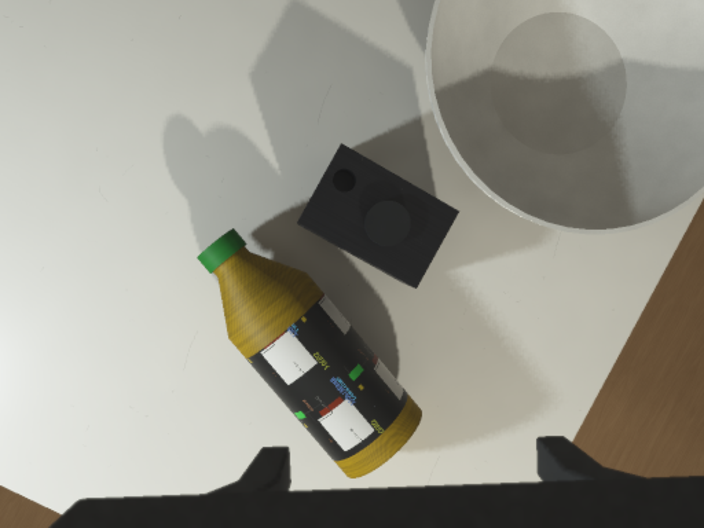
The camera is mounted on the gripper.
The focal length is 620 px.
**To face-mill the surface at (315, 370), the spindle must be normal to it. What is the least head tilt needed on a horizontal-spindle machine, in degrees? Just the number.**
90

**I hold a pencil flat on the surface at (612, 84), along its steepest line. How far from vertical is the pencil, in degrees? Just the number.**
90

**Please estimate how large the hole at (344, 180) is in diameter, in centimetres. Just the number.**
1.4

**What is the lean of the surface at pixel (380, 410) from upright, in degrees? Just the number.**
65

